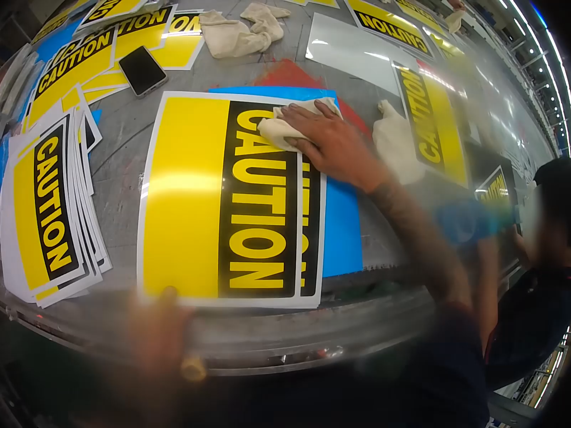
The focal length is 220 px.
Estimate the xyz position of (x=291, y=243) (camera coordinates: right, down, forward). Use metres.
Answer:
(0.010, 0.046, 0.334)

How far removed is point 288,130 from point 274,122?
2.5 cm

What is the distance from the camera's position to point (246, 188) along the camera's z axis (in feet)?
1.071

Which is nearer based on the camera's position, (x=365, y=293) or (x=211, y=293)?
(x=211, y=293)

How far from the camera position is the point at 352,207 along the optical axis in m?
0.366

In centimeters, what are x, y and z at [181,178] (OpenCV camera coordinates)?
(-15.3, -5.3, 29.6)

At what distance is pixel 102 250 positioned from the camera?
10.67 inches

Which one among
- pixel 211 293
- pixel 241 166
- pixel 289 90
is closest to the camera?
pixel 211 293

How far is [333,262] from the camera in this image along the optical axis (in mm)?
346

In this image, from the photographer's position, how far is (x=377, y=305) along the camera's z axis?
0.356 meters

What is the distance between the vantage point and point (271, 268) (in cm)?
32.0

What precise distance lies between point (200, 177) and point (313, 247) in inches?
8.02

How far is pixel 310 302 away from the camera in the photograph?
32.7 centimetres

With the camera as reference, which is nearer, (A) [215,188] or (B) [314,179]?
(A) [215,188]

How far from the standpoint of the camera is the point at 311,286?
1.092ft

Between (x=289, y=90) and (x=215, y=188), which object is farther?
(x=289, y=90)

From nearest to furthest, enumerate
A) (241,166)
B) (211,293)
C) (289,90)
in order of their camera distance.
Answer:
(211,293) → (241,166) → (289,90)

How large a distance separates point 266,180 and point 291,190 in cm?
4.3

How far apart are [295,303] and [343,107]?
0.369 meters

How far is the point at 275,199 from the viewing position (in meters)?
0.334

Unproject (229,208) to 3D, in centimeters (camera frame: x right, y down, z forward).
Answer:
(-8.2, -0.8, 31.6)

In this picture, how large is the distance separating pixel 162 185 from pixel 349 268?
1.069ft

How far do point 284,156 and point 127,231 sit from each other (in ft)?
0.948
